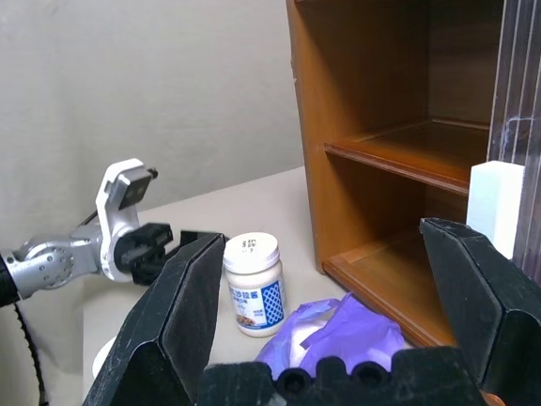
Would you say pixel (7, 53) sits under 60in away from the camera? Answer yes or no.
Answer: yes
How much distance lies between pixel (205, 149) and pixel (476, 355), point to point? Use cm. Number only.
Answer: 82.4
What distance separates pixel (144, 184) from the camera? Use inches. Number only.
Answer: 15.4
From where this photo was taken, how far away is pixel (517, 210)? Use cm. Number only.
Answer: 19.9
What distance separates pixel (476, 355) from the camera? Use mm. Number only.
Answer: 74
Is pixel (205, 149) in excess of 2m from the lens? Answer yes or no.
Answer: no
